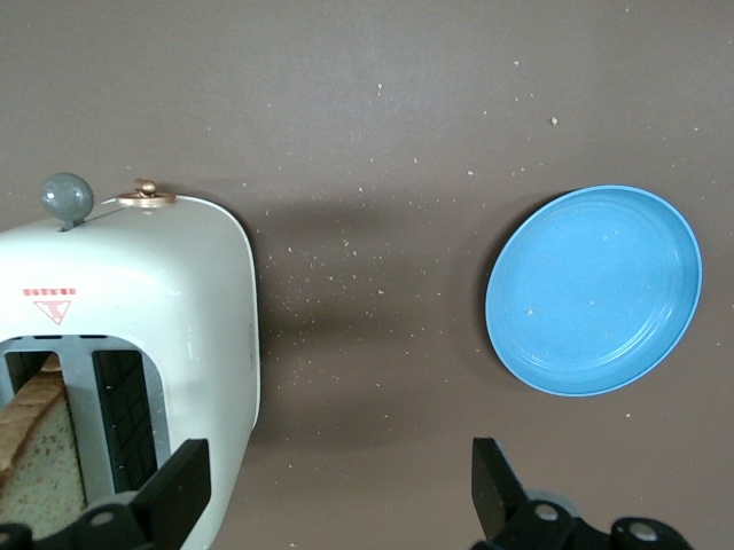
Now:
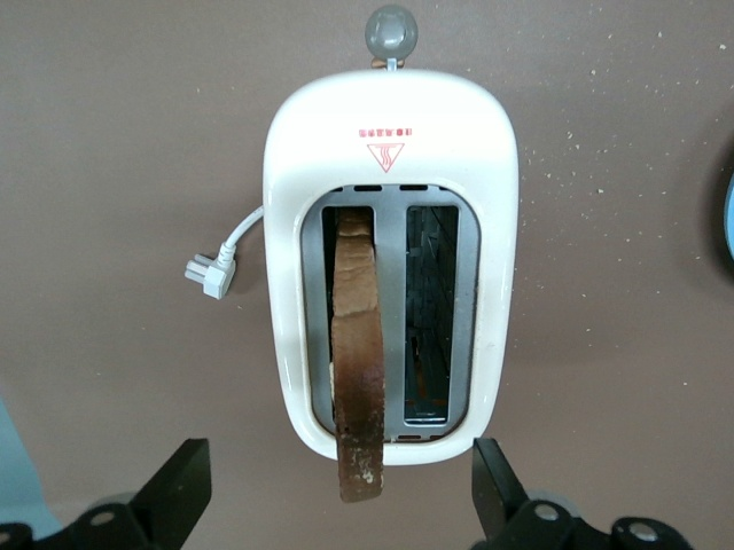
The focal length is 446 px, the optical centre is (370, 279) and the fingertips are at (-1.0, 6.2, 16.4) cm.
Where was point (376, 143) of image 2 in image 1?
[43, 301]
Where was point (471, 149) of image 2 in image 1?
[137, 306]
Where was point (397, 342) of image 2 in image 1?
[102, 471]
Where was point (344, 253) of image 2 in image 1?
[20, 398]
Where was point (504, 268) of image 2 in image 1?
[188, 404]
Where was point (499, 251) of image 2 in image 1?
[180, 391]
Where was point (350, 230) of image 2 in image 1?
[52, 366]
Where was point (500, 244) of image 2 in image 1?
[180, 385]
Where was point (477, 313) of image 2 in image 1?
[171, 445]
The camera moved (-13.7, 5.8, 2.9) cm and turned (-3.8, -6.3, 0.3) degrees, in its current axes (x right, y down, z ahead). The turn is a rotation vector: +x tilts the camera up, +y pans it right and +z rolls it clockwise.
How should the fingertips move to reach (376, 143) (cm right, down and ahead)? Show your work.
Same point in image 1: (43, 301)
Lens distortion: small
Corrected for the turn = (43, 301) rotated by (3.8, 6.3, -0.3) degrees = (113, 272)
Disparity in x = 113 - 376 = -263 px
Pixels from centre = 113 - 370 = -257 px
Depth = (focal length · move right - pixels from centre · move ahead) / disparity = (446 · (-13.7) - (-257) · 2.9) / (-263) = (-6110.2 - (-745.3)) / (-263) = -5364.9 / (-263) = 20.4 cm
Right of the camera = (x - centre x) · depth / focal length = (376 - 370) · 20.4 / 446 = 0.3 cm
Down from the camera = (y - centre y) · depth / focal length = (143 - 279) · 20.4 / 446 = -6.2 cm
From the fingertips = (right, down, depth) - fingertips = (0.3, -6.2, 20.4) - (-1.0, 6.2, 16.4) = (1.3, -12.4, 4.0) cm
If I closed now, would that point be between the fingertips? no
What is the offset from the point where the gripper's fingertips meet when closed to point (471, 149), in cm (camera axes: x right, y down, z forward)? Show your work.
Same point in image 1: (137, 306)
Lens distortion: small
Corrected for the turn = (137, 306) rotated by (3.8, 6.3, -0.3) degrees = (197, 277)
Disparity in x = 197 - 471 = -274 px
Pixels from centre = 197 - 370 = -173 px
Depth = (focal length · move right - pixels from centre · move ahead) / disparity = (446 · (-13.7) - (-173) · 2.9) / (-274) = (-6110.2 - (-501.7)) / (-274) = -5608.5 / (-274) = 20.5 cm
Right of the camera = (x - centre x) · depth / focal length = (471 - 370) · 20.5 / 446 = 4.6 cm
Down from the camera = (y - centre y) · depth / focal length = (149 - 279) · 20.5 / 446 = -6.0 cm
From the fingertips = (right, down, depth) - fingertips = (4.6, -6.0, 20.5) - (-1.0, 6.2, 16.4) = (5.6, -12.2, 4.1) cm
If I closed now, would that point be between the fingertips? no
